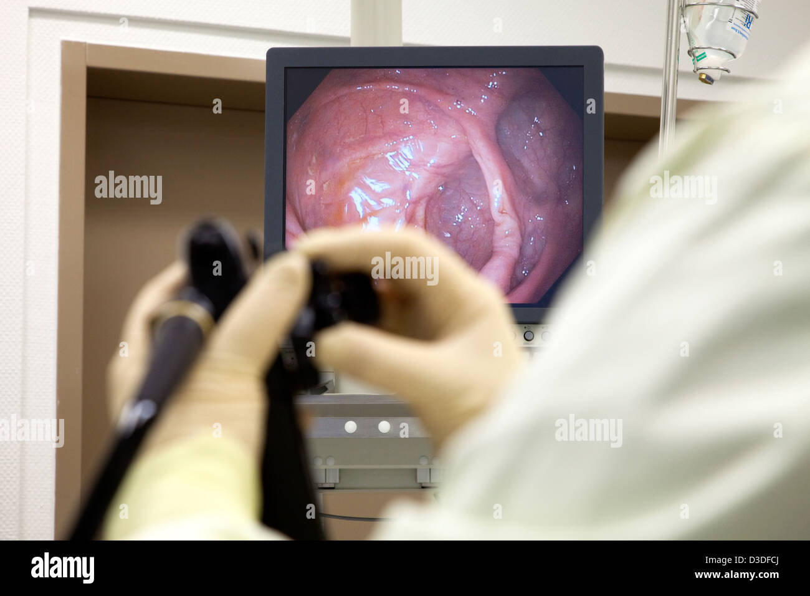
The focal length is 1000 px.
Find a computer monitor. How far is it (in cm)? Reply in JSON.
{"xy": [442, 153], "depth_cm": 120.2}
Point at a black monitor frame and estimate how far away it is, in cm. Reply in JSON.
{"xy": [434, 60], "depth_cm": 120.5}
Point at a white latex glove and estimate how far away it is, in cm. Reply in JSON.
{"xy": [420, 328], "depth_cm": 67.6}
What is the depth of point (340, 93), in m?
1.204
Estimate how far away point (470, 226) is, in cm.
118.1
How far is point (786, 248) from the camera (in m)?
0.551
